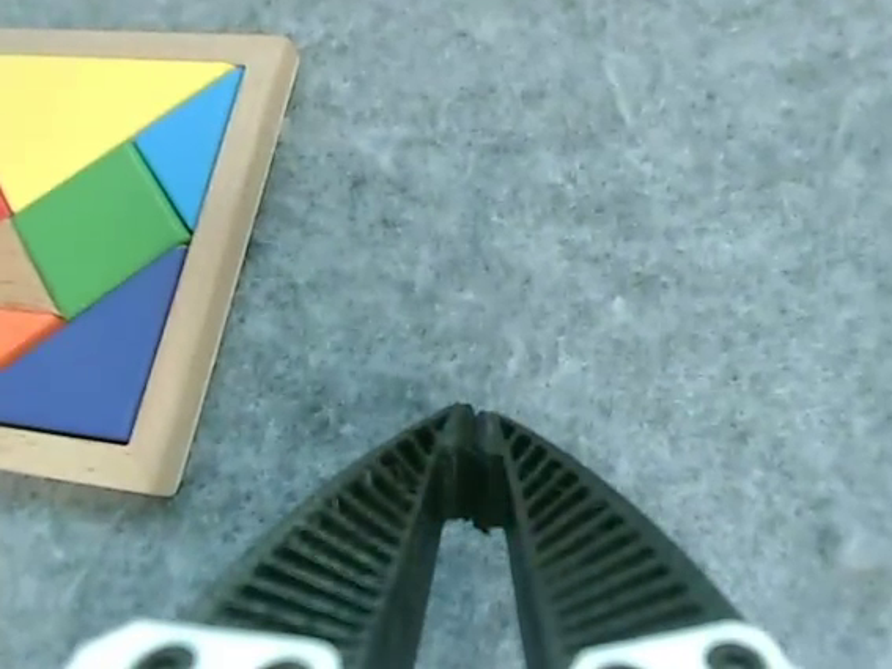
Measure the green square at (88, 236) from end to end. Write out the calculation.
Physical size ≈ 3.5 cm
Edges: (39, 270), (159, 189)
Apparent size = sqrt((159 - 39)^2 + (270 - 189)^2) = 145 px
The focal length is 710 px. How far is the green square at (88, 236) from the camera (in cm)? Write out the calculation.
Distance = focal length * physical size / apparent size = 710 * 3.5 / 145 = 17.1 cm
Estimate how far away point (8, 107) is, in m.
0.196
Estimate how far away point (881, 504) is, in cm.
14.2
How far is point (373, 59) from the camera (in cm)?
19.7
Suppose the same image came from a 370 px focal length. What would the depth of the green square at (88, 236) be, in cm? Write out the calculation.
Distance = focal length * physical size / apparent size = 370 * 3.5 / 145 = 8.9 cm
